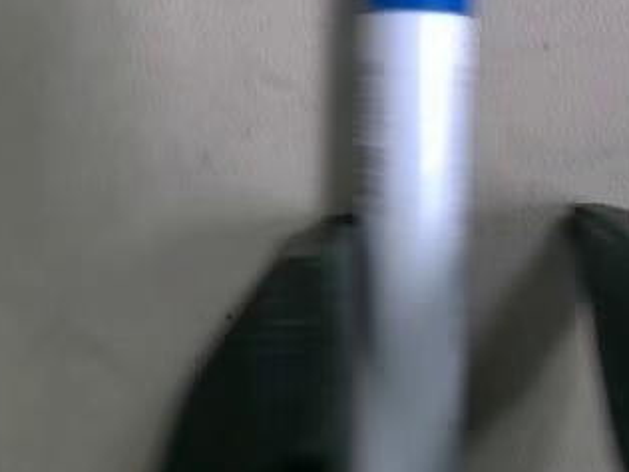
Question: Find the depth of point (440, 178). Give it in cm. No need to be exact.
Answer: 10 centimetres

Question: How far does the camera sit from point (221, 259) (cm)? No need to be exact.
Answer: 11 centimetres

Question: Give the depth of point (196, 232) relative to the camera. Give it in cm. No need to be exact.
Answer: 11 centimetres

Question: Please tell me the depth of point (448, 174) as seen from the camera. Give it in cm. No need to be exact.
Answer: 10 centimetres

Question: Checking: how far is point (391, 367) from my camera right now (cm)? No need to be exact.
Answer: 11 centimetres

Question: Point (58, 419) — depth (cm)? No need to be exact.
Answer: 12 centimetres

